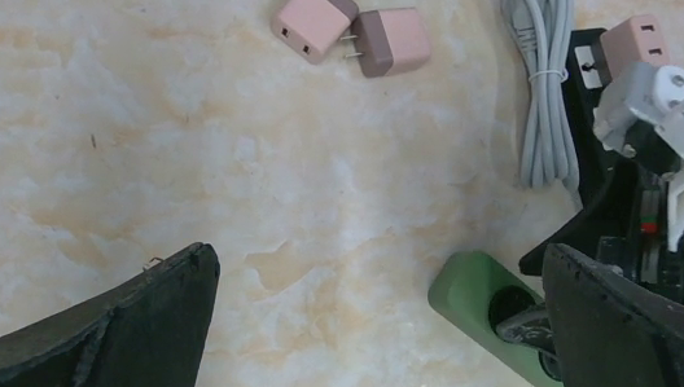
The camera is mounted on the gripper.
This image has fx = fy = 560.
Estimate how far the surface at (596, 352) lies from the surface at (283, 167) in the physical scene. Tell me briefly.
Close to 0.281 meters.
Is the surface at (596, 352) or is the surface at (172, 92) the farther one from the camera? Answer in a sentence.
That's the surface at (172, 92).
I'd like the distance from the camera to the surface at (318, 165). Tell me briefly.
Around 0.379 meters.
